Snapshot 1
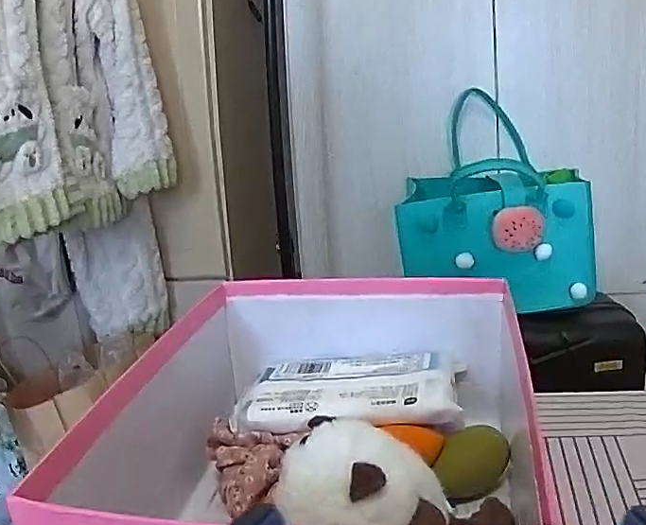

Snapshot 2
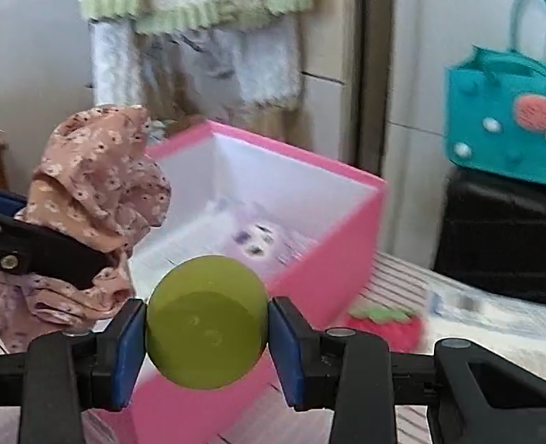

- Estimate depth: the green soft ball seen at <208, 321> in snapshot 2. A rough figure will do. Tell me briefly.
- Roughly 0.15 m from the viewpoint.
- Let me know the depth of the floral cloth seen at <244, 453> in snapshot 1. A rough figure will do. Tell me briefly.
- About 0.39 m from the camera.
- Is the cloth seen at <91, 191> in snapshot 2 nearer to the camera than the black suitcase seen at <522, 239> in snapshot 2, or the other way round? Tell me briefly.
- The cloth is in front.
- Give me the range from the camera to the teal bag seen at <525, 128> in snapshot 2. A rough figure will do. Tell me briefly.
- 0.84 m.
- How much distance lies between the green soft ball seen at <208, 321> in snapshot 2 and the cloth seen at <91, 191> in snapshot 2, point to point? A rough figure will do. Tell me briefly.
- roughly 0.06 m
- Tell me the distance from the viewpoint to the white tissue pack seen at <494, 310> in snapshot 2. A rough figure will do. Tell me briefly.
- The white tissue pack seen at <494, 310> in snapshot 2 sits about 0.42 m away.
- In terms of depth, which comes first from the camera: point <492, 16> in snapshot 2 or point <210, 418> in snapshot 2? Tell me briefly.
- Point <210, 418> in snapshot 2 sits closer.
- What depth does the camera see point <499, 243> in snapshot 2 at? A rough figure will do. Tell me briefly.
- The camera is 0.91 m from point <499, 243> in snapshot 2.
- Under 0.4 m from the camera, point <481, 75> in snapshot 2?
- No.
